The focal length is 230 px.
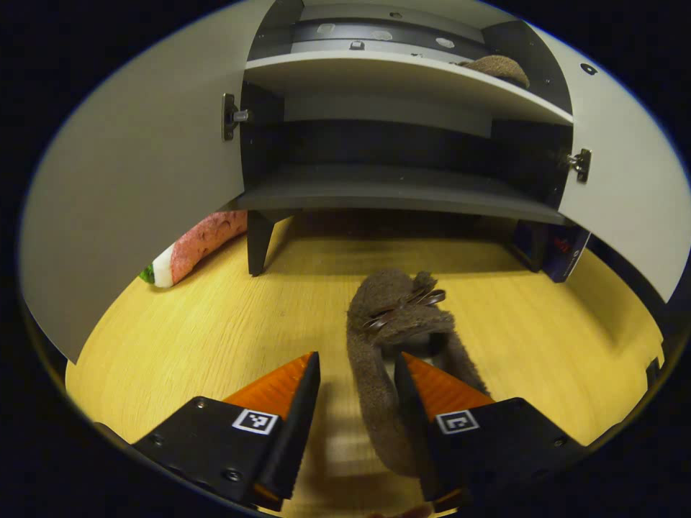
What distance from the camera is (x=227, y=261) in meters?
0.35

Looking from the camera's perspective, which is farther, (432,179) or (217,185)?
(432,179)

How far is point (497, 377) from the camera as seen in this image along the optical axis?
0.17m

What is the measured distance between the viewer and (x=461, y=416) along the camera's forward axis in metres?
0.06

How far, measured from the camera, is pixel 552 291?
26.6cm

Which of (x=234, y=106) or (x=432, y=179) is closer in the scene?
(x=234, y=106)

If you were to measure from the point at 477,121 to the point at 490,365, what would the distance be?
541 millimetres

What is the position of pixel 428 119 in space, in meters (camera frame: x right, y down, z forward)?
(0.172, -0.344, 0.385)

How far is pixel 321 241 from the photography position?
39.5 centimetres

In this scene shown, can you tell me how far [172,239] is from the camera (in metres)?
0.14

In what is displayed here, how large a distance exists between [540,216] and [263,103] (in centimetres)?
44.7

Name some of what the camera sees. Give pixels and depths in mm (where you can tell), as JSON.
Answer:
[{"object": "brown fuzzy shoe", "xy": [394, 339]}, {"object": "wooden floor", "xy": [243, 324], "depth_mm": 245}, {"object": "shoe cabinet", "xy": [402, 184], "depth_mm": 307}]

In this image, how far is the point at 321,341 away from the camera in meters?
0.23

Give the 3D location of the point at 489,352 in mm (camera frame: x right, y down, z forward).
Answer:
(158, 117, 199)

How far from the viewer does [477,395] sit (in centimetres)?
8.1

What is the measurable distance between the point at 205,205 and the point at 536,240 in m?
0.46

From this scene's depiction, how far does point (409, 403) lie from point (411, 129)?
1.696 feet
